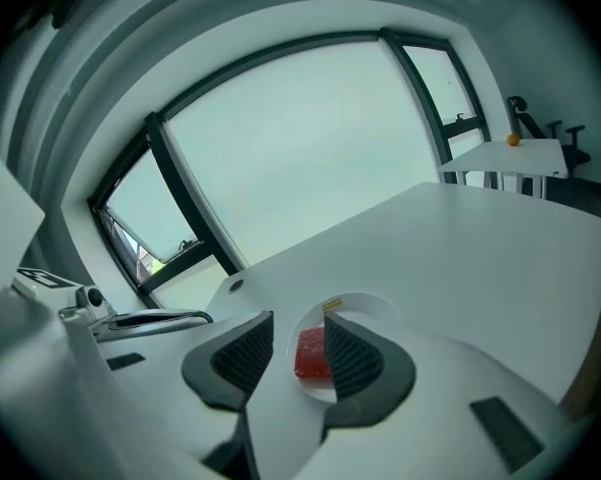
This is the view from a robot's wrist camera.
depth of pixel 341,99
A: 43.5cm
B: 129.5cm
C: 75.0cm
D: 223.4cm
A
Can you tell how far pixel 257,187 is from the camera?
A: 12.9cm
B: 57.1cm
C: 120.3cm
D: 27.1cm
B
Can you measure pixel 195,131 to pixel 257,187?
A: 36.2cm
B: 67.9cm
A
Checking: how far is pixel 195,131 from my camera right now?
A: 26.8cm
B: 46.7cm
B
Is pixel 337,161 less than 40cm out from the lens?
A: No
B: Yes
A
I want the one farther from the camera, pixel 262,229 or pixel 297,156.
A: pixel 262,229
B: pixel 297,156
A
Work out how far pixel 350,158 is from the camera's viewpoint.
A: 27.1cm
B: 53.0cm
B
